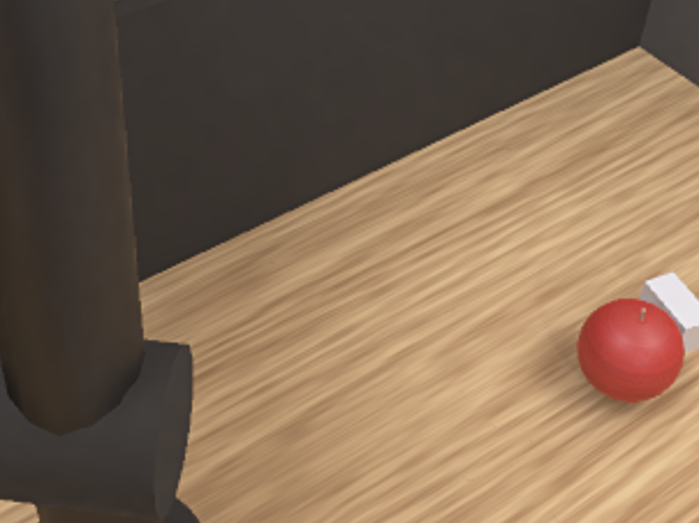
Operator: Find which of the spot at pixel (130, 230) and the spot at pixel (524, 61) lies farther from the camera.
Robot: the spot at pixel (524, 61)
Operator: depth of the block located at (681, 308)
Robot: 88.4 centimetres
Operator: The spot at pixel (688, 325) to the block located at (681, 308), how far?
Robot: 1.6 centimetres
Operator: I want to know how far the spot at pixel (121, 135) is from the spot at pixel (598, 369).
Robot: 46.6 centimetres
